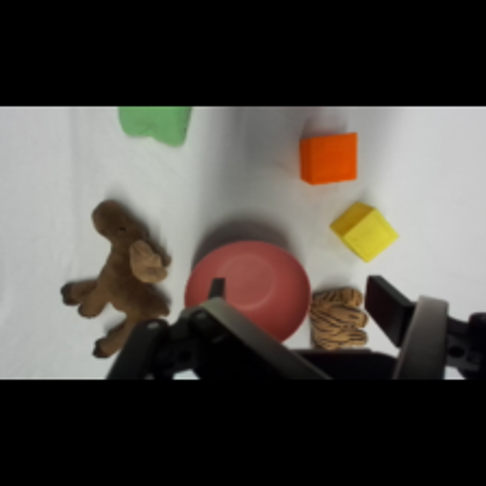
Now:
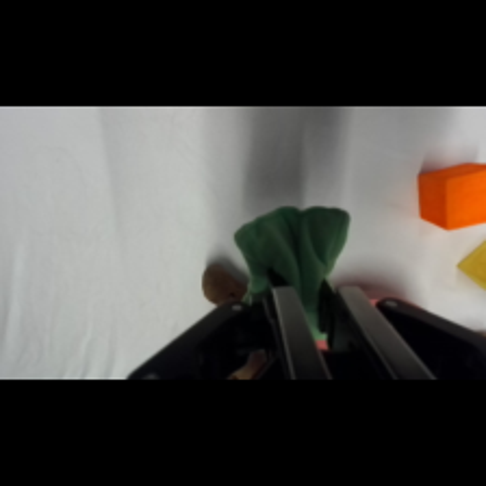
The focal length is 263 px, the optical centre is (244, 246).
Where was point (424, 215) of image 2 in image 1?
[303, 176]
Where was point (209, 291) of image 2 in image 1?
[98, 221]
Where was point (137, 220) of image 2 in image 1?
[31, 147]
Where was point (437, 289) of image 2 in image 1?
[313, 246]
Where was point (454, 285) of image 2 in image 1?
[327, 243]
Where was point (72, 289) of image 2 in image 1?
out of view
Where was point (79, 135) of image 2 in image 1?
out of view
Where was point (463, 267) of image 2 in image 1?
[333, 227]
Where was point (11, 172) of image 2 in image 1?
out of view
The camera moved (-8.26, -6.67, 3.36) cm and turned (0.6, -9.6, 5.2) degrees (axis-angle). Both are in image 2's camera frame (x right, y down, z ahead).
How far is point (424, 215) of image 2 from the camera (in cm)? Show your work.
Same point in image 1: (303, 176)
Lens distortion: small
Without the rotation = (303, 176) rotated by (-0.6, 9.6, -5.2) degrees = (344, 168)
Shift in x = 344 - 424 = -80 px
Pixels from centre = 344 - 244 = 100 px
Depth = (focal length * move right - pixels from centre * move ahead) / shift = (263 * (-8.26) - 100 * 3.36) / (-80) = (-2172.38 - 336) / (-80) = -2508.38 / (-80) = 31.4 cm
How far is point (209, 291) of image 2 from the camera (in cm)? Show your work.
Same point in image 1: (98, 221)
Lens distortion: small
Without the rotation = (98, 221) rotated by (-0.6, 9.6, -5.2) degrees = (150, 236)
Shift in x = 150 - 209 = -59 px
Pixels from centre = 150 - 244 = -94 px
Depth = (focal length * move right - pixels from centre * move ahead) / shift = (263 * (-8.26) - (-94) * 3.36) / (-59) = (-2172.38 - (-315.84)) / (-59) = -1856.54 / (-59) = 31.5 cm
